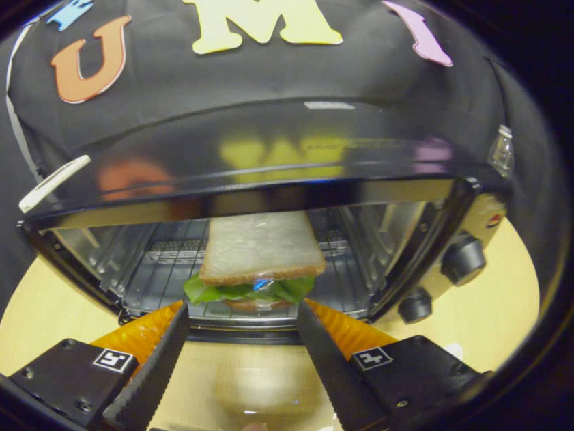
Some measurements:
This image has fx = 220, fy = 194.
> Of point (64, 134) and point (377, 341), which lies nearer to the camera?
point (377, 341)
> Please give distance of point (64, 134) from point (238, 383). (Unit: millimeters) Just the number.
847
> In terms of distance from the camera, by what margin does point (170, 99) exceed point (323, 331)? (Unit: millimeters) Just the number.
301
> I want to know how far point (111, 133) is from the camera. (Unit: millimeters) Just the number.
423
